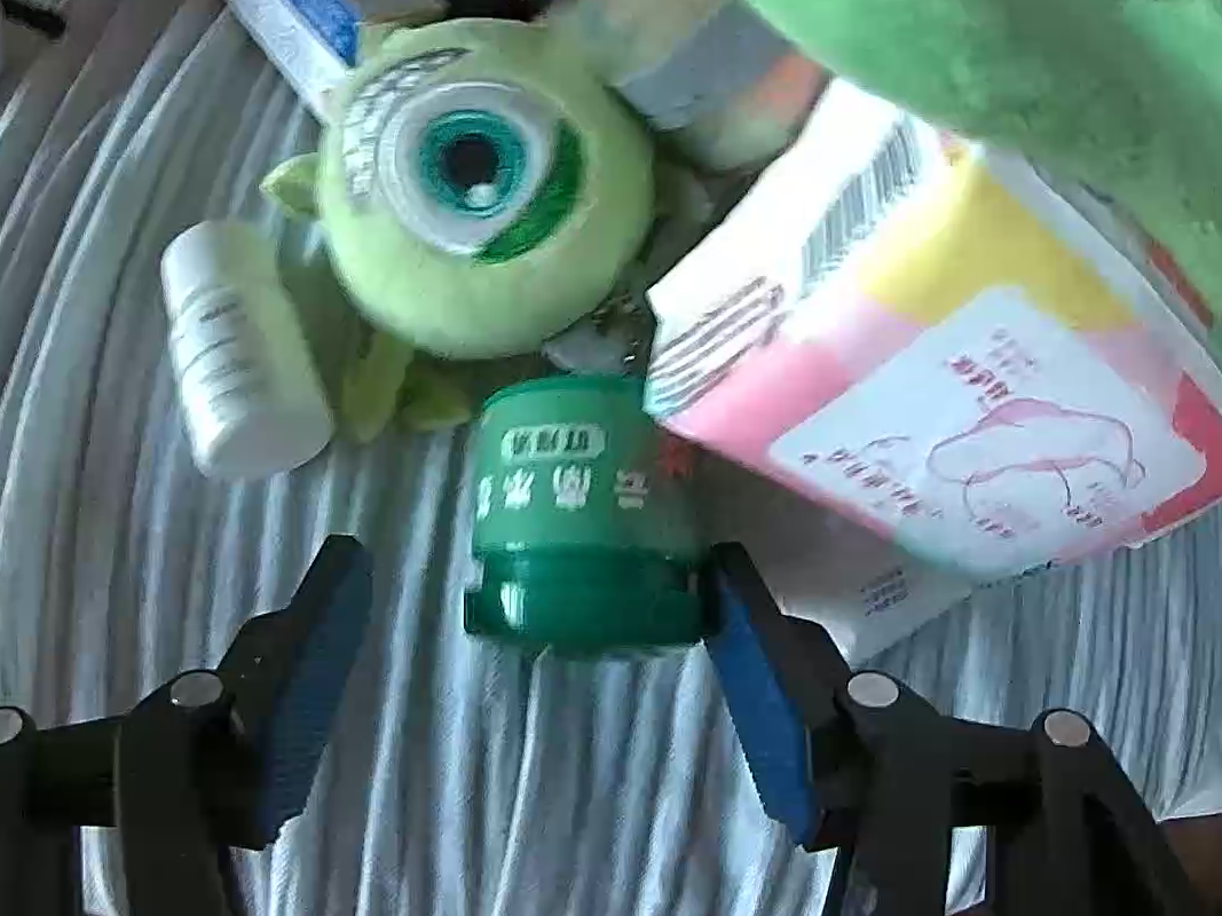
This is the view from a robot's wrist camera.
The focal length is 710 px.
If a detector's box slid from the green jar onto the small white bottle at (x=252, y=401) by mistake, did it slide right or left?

Left.

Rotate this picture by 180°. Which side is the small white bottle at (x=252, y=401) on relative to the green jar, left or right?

Right.

